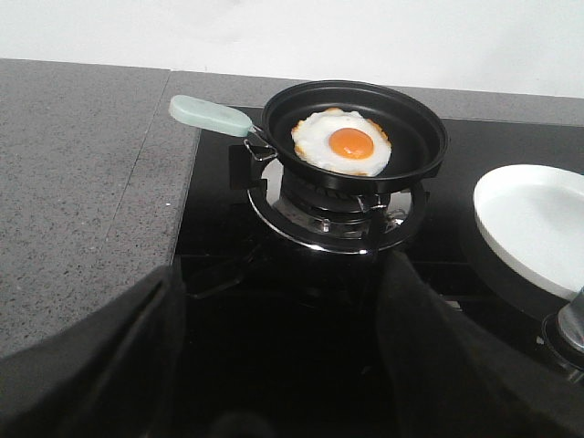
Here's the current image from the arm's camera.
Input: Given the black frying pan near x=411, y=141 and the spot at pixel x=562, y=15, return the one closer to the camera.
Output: The black frying pan near x=411, y=141.
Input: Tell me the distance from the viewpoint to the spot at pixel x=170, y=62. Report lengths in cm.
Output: 64.8 centimeters.
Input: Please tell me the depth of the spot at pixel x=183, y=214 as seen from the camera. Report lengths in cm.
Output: 41.6 centimeters.
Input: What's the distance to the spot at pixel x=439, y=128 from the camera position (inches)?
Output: 16.1 inches.
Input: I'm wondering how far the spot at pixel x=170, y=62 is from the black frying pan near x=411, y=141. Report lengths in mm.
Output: 393 millimeters.
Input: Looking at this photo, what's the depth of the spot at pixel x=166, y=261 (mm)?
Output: 373 millimeters.
